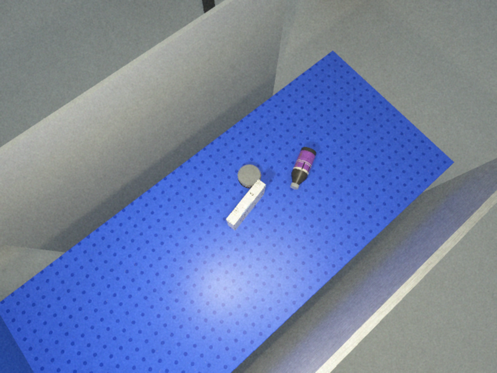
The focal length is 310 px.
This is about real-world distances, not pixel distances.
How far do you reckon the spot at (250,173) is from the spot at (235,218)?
21.1 centimetres

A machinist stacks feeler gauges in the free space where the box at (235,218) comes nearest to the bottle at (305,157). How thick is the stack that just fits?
9.7 centimetres

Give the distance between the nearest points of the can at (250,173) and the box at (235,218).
1.2 centimetres

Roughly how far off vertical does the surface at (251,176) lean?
90°

